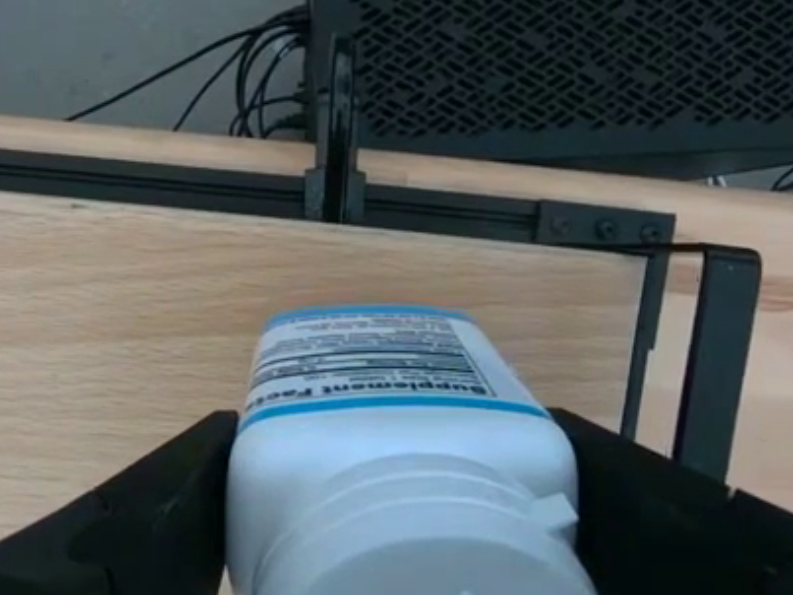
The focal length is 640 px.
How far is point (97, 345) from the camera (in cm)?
14.8
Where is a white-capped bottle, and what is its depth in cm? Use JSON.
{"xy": [406, 570], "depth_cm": 6.7}
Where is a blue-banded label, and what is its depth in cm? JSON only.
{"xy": [345, 357], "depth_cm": 10.3}
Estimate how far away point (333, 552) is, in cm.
6.7
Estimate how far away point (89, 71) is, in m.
1.030
